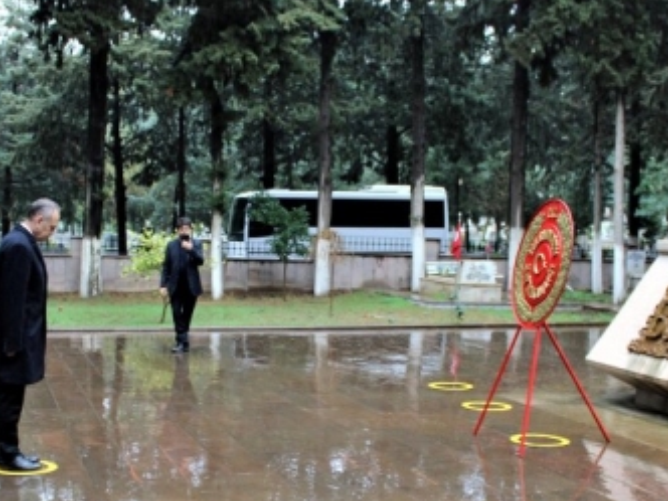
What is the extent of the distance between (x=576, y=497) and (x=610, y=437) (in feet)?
7.19

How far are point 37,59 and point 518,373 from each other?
2693 cm

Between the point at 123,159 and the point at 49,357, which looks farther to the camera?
the point at 123,159

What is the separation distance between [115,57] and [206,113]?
619cm

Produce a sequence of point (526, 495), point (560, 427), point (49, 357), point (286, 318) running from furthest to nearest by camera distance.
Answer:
1. point (286, 318)
2. point (49, 357)
3. point (560, 427)
4. point (526, 495)

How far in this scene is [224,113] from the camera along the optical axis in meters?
24.0

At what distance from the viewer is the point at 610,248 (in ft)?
105

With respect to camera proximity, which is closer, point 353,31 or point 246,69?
point 246,69

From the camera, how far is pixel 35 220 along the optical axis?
669 cm

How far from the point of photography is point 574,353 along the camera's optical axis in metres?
14.8

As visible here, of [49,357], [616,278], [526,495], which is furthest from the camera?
[616,278]

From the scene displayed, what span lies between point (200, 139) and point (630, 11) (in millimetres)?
20547

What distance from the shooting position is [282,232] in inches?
1012

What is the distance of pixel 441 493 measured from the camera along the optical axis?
21.1ft

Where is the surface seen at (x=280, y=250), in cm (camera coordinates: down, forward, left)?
(0, 2563, 135)

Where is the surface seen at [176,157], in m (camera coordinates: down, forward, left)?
(-3.20, 34.92, 5.46)

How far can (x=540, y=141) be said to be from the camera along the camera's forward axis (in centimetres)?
3606

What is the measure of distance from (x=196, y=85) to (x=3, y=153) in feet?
46.5

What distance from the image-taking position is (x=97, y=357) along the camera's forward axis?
13.0m

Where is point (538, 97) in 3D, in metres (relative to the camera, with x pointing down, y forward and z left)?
(-5.35, 35.77, -7.13)

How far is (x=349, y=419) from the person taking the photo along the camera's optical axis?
898 cm

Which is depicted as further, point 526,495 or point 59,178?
point 59,178

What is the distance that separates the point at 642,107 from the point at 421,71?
7387 mm
